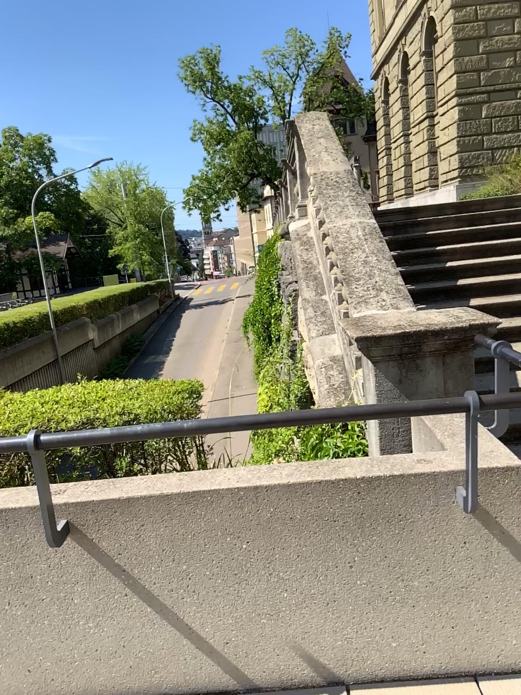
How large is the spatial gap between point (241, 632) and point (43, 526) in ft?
2.57

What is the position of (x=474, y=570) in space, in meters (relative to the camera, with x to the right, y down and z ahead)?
(0.74, 0.79, 1.99)

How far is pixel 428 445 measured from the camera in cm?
225

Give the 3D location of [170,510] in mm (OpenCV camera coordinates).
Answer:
(-301, 580, 1965)

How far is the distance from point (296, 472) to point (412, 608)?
24.9 inches

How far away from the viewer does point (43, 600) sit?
2.03 metres

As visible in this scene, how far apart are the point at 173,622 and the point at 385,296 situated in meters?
2.00

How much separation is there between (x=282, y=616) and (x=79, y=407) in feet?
5.25

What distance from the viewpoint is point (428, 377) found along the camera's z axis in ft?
9.04

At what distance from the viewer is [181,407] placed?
119 inches

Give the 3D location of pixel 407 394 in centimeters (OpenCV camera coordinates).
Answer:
(72, 26, 280)

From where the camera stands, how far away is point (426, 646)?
80.1 inches

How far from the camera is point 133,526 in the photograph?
1.98 meters

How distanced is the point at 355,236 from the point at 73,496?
8.29ft

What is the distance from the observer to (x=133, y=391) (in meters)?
3.02

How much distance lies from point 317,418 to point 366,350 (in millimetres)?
1238

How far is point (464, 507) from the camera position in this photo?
1928 mm

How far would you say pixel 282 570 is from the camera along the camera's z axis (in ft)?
6.53
